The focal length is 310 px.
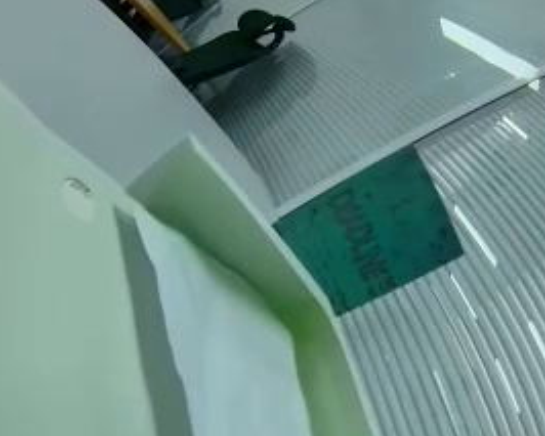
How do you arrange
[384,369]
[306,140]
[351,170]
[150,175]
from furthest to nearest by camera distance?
[306,140]
[351,170]
[384,369]
[150,175]

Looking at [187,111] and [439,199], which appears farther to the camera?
[187,111]

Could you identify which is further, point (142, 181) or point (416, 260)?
point (416, 260)

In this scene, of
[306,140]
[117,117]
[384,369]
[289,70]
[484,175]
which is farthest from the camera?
[289,70]

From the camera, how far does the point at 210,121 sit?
27.62 inches

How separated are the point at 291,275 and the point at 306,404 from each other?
0.113 meters

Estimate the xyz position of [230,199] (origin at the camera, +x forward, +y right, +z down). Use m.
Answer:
(0.196, -0.025, -0.012)

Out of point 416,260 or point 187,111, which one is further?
point 187,111

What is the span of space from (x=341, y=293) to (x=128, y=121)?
0.360m

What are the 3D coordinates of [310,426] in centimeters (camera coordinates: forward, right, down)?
(22.0, 3.8, 16.9)

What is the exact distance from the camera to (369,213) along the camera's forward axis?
45.3 cm

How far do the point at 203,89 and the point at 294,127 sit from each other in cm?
75.3

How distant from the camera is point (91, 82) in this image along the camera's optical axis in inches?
10.90

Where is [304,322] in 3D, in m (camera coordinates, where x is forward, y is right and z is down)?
(0.271, 0.031, 0.092)

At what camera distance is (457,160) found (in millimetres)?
704

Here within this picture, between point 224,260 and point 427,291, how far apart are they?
1.591 ft

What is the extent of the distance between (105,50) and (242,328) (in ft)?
1.297

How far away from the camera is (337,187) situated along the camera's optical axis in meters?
0.458

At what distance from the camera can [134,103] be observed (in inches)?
13.79

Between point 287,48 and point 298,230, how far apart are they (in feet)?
3.979

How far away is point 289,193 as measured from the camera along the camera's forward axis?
0.882m

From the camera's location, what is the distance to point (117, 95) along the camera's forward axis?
0.320 metres

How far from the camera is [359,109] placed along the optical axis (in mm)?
952
